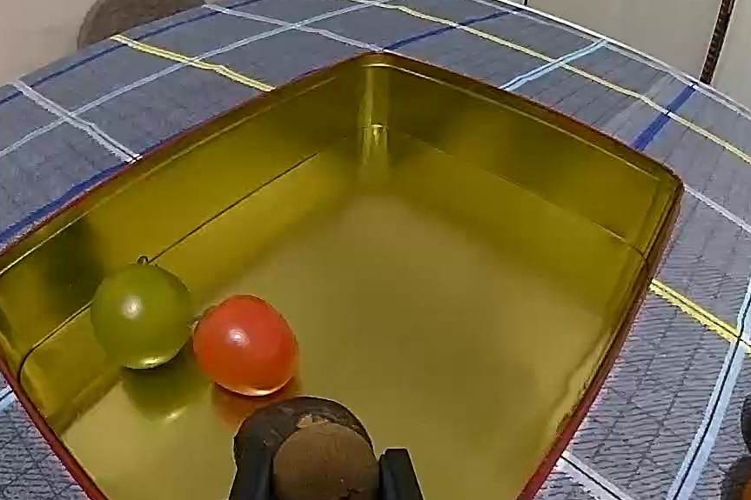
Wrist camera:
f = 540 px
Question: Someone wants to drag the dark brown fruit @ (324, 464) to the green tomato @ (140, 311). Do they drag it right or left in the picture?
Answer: Left

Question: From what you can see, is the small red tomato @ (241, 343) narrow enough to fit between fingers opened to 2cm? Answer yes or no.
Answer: No

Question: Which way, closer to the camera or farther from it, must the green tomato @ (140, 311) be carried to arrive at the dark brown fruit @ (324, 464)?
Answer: Closer

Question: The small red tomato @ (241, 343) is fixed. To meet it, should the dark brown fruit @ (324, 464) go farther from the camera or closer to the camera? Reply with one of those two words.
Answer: Farther

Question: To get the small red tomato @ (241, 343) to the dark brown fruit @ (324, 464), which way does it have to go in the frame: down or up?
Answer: Down

